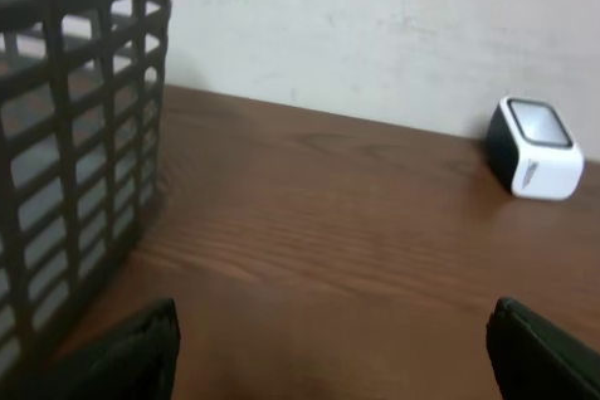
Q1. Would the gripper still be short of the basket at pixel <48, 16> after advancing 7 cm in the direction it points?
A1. yes

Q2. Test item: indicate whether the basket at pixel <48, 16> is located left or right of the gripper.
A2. left

